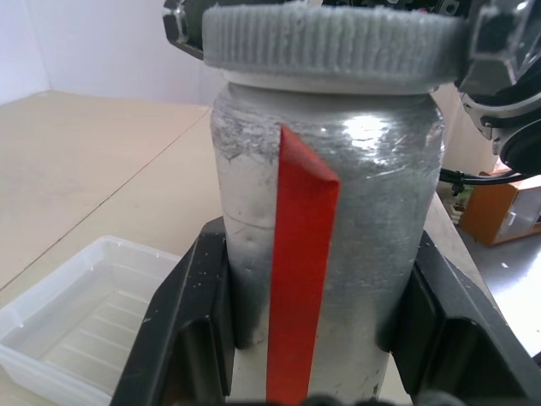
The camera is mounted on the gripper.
Has pixel [217, 129] got more than 0.03 m of space between it and the camera? True or false? -> true
how far away is pixel [72, 186] from the camera in this shot
Roughly is fine. Answer in a sentence. -> Looking through the camera, pixel [72, 186] is about 0.40 m away.
Pixel [59, 287] and pixel [6, 258]: which is further from the camera? Answer in a sentence. -> Comparing pixel [6, 258] and pixel [59, 287], the more distant object is pixel [6, 258].
Depth estimate for pixel [418, 260], please. Roughly is fine. Answer in a sentence. -> Pixel [418, 260] appears at a camera distance of 0.07 m.
Estimate how far from the lens pixel [241, 276] is. Roughly is fine. Answer in a sentence. -> Pixel [241, 276] appears at a camera distance of 0.07 m.
Does pixel [351, 327] sit beyond the 0.05 m mark from the camera? True or false? -> true
